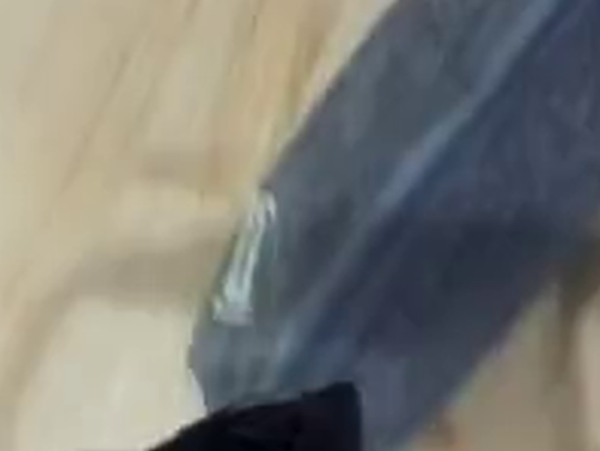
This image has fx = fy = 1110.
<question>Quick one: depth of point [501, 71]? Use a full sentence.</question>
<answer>The depth of point [501, 71] is 0.296 meters.</answer>
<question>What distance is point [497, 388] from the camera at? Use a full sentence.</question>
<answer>The range from the camera to point [497, 388] is 0.363 meters.</answer>
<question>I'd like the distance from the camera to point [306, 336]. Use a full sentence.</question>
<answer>In camera coordinates, point [306, 336] has a depth of 0.280 meters.</answer>
